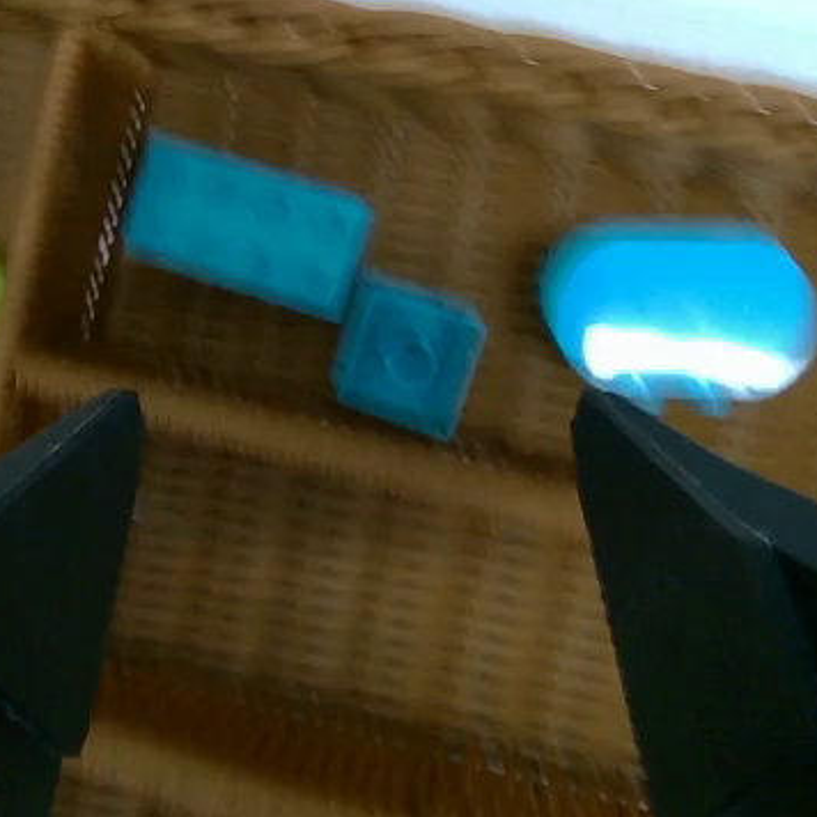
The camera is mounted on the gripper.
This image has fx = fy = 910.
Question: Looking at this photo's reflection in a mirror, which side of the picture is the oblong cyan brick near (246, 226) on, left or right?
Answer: Right

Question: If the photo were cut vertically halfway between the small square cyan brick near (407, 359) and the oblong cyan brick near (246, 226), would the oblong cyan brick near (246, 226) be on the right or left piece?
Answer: Left

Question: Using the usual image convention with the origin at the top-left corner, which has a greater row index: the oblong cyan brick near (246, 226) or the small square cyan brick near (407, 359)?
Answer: The small square cyan brick

